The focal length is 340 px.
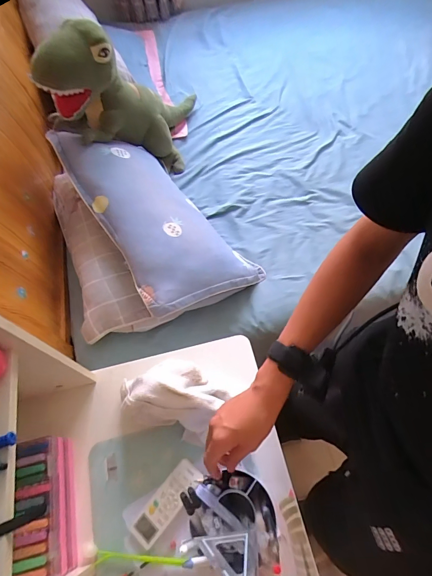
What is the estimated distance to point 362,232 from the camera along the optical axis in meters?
0.379

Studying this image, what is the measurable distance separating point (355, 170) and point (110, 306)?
3.529ft

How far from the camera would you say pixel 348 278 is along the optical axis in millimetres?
401

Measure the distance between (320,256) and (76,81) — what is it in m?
0.855

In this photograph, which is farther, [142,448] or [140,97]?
[140,97]

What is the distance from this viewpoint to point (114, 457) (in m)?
0.605

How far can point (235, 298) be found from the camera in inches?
39.80

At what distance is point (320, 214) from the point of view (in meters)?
1.202

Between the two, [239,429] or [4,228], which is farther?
[4,228]

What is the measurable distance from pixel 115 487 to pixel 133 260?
0.490m

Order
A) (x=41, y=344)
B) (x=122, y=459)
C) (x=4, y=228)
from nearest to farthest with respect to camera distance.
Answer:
1. (x=41, y=344)
2. (x=122, y=459)
3. (x=4, y=228)

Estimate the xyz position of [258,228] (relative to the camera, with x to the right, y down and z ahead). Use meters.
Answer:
(0.148, -0.207, 1.178)

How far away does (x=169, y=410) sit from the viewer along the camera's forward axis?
0.568 meters

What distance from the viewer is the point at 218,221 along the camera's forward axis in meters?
1.202

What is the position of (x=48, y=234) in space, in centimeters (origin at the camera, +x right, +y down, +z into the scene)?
(-51.2, -16.3, 104.1)

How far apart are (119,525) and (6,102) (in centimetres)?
116.7

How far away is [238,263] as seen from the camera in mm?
1022

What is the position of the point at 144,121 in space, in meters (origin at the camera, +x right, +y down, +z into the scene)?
(-0.250, -0.581, 1.189)

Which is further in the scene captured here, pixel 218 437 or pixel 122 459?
pixel 122 459

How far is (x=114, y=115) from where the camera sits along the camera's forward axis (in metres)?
1.070

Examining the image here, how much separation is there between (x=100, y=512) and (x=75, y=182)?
0.824 metres

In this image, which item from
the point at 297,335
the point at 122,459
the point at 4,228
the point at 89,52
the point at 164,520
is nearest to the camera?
the point at 297,335

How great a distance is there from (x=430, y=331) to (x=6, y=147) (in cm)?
110.1
